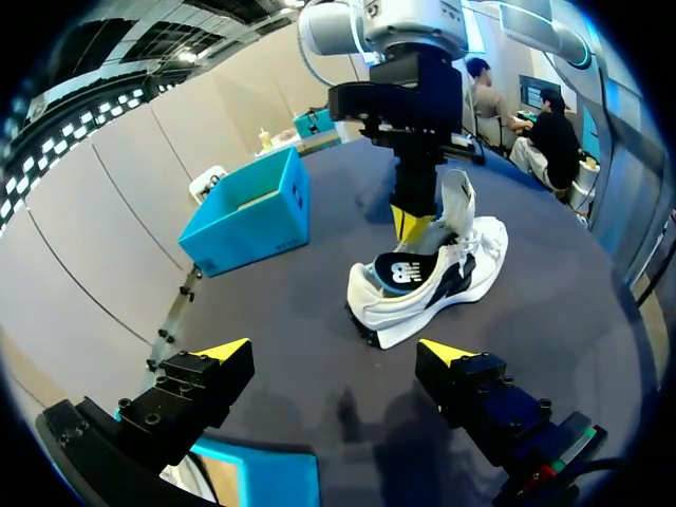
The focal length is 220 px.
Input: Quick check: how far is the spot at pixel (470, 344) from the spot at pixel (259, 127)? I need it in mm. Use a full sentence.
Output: A straight line from the spot at pixel (470, 344) to the spot at pixel (259, 127) would be 2736 millimeters long.
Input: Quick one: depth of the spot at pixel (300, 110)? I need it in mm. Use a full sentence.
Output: Relative to the camera, the spot at pixel (300, 110) sits at a depth of 1981 millimeters.
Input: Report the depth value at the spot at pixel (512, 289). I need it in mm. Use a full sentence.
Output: The range from the camera to the spot at pixel (512, 289) is 266 millimeters.
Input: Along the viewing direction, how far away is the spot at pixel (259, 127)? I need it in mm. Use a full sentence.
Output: From the lens, the spot at pixel (259, 127) is about 2157 millimeters away.
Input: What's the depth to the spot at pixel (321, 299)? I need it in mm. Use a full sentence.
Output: The spot at pixel (321, 299) sits 380 millimeters from the camera.
